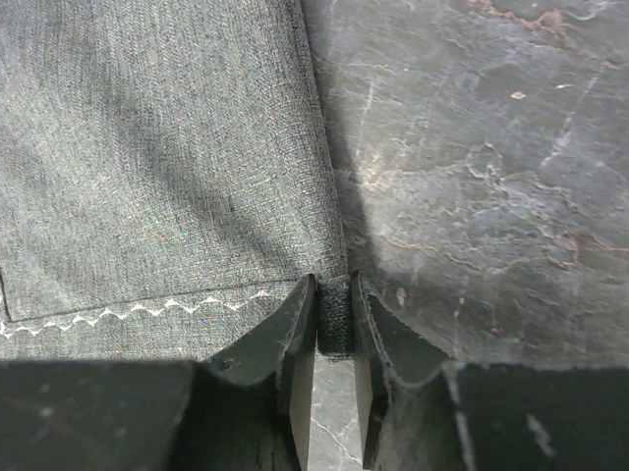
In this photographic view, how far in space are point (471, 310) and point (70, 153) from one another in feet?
0.657

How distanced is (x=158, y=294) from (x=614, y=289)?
0.177m

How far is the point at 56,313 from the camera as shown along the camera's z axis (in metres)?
0.232

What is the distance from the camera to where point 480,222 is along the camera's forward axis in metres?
0.134

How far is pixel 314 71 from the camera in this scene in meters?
0.156

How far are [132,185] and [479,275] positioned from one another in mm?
154

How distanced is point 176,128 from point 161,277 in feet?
0.217

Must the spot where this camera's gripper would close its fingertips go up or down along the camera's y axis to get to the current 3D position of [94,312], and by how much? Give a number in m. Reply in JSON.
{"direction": "down", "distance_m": 0.021}

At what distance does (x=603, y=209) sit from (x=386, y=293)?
7.2cm

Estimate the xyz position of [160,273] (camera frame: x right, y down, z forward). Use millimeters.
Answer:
(-69, 17, 195)

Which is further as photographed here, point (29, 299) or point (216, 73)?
point (29, 299)

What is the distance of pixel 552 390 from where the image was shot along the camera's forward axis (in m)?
0.032

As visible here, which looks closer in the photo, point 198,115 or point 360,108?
point 360,108

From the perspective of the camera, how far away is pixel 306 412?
0.386 ft

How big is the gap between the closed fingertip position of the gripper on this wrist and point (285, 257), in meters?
0.025

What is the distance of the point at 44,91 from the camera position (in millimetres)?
222

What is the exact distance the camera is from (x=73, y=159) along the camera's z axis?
21.5cm

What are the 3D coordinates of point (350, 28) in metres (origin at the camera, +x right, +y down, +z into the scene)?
(0.013, -0.073, 0.149)

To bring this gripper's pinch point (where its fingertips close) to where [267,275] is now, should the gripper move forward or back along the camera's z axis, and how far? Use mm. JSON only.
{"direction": "forward", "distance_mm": 20}

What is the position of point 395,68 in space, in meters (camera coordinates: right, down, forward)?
(0.028, -0.057, 0.143)

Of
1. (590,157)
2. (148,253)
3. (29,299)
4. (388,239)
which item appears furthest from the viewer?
(29,299)

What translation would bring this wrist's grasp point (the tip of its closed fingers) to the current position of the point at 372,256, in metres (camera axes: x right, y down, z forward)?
(0.014, -0.010, 0.001)

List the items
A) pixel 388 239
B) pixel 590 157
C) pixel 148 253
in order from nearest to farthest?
1. pixel 590 157
2. pixel 388 239
3. pixel 148 253

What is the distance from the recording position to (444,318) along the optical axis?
0.140 m

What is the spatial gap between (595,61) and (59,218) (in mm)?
241

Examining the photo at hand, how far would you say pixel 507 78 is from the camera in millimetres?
127

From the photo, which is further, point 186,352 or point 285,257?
point 186,352
